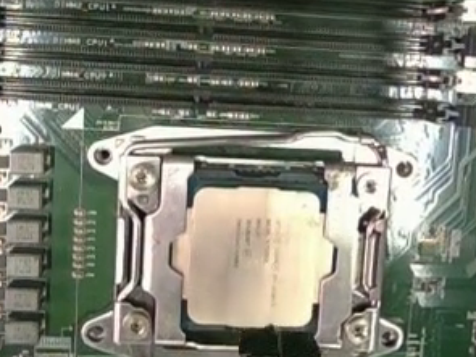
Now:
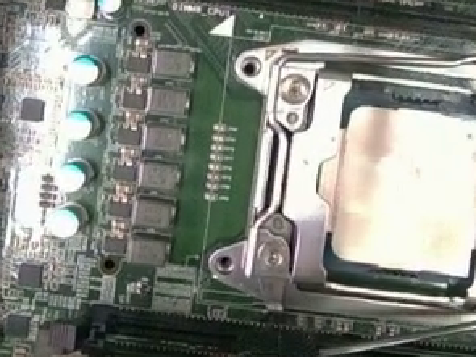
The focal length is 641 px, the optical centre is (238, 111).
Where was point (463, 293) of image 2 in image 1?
[310, 340]
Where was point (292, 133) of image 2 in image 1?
[145, 214]
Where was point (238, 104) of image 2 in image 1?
[94, 189]
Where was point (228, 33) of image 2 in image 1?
[79, 125]
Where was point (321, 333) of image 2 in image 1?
out of view
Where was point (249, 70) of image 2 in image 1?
[102, 158]
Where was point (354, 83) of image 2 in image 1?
[197, 164]
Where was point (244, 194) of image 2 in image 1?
[108, 270]
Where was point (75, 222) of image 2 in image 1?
out of view
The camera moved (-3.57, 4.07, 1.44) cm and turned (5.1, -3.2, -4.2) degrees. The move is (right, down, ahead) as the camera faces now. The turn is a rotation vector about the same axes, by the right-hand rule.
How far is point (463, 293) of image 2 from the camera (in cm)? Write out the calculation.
Same point in image 1: (310, 340)
Lens distortion: small
Without the rotation = (310, 340) rotated by (-5.1, 3.2, 4.2) degrees = (330, 415)
Shift in x = 330 - 463 = -133 px
Pixels from centre = 330 - 238 = 92 px
Depth = (focal length · move right - pixels from centre · move ahead) / shift = (641 · (-3.57) - 92 · 1.44) / (-133) = (-2288.37 - 132.48) / (-133) = -2420.85 / (-133) = 18.2 cm
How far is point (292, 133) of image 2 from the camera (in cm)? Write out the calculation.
Same point in image 1: (145, 214)
Lens distortion: small
Without the rotation = (145, 214) rotated by (-5.1, 3.2, 4.2) degrees = (170, 267)
Shift in y = 267 - 133 = 134 px
Pixels from centre = 267 - 111 = 156 px
Depth = (focal length · move down - pixels from centre · move ahead) / shift = (641 · 4.07 - 156 · 1.44) / 134 = (2608.87 - 224.64) / 134 = 2384.23 / 134 = 17.8 cm
